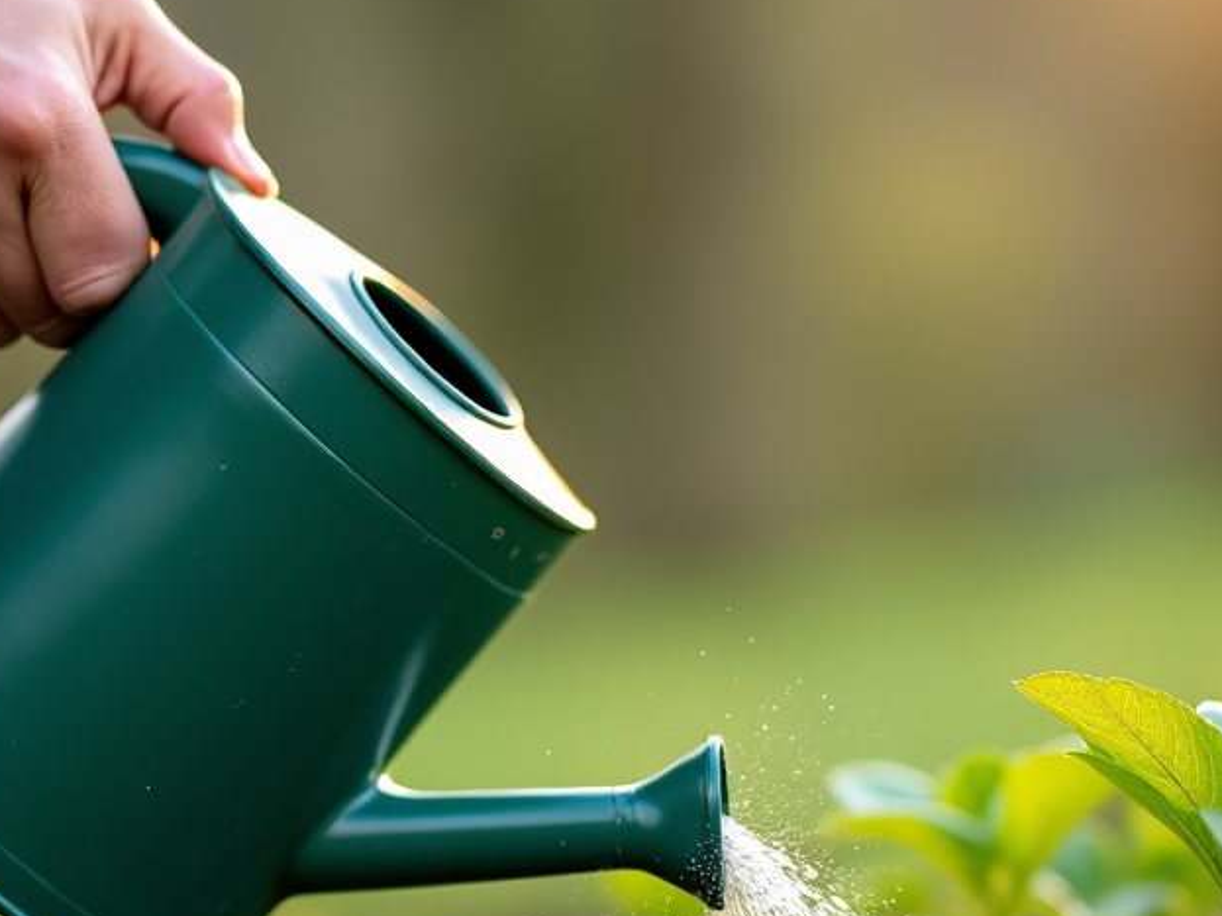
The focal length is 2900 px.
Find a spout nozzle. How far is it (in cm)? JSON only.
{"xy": [528, 834], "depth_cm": 98.4}
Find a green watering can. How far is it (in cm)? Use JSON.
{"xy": [195, 609], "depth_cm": 95.5}
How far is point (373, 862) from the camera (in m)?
1.00
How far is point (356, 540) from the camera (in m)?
0.95
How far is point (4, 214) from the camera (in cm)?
101.6
